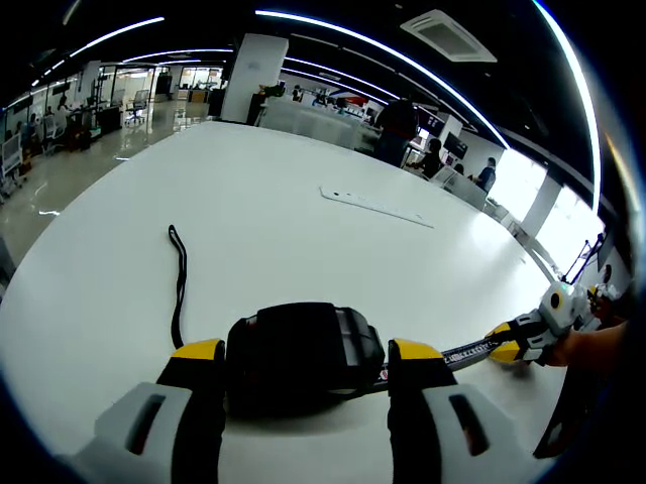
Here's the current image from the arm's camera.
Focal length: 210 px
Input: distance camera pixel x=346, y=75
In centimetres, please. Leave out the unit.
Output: 461.3
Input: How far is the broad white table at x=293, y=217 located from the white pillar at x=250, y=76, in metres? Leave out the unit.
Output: 5.084
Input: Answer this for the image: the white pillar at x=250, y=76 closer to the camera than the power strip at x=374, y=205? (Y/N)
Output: N
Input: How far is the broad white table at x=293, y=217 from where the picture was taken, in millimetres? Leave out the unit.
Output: 303
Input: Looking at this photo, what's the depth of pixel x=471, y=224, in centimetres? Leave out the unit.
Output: 70.5
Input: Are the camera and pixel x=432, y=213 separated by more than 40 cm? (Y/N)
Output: Y
